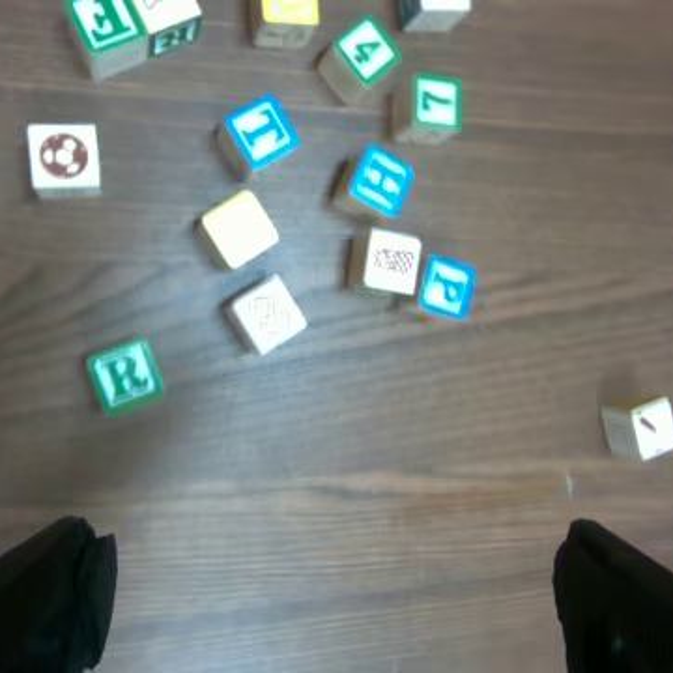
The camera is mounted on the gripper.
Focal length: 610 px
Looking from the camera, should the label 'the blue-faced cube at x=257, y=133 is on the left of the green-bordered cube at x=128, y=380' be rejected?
Yes
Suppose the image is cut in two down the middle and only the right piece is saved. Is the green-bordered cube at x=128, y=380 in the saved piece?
No
